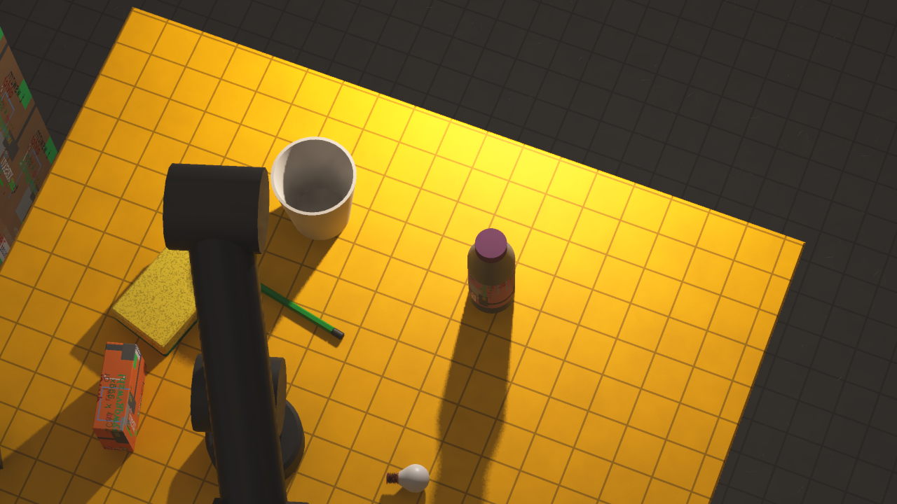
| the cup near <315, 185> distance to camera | 2.2 m |
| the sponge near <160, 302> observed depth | 2.1 m |
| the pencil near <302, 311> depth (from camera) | 2.2 m |
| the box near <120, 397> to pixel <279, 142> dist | 0.3 m |
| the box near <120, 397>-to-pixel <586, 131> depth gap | 0.9 m |
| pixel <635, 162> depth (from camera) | 2.9 m |
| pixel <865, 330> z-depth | 2.9 m |
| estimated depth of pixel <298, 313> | 2.2 m |
